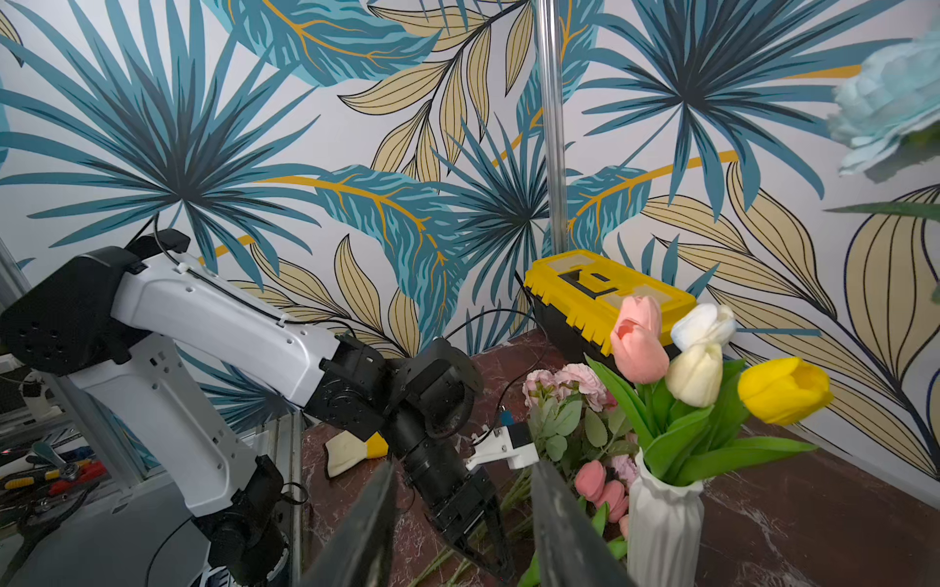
Would pushing the coral-pink fabric tulip near (x=641, y=357) to the right, as seen from the camera, move it toward the yellow tulip near (x=785, y=386)?
Yes.

If I put my fingers on the left side of the yellow tulip near (x=785, y=386), from the camera's view, are they between the yellow tulip near (x=785, y=386) and the coral-pink fabric tulip near (x=641, y=357)?
Yes.

Suppose the planner flips the frame vertically. Which side, left or right, holds the bloom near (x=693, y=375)?
Right.

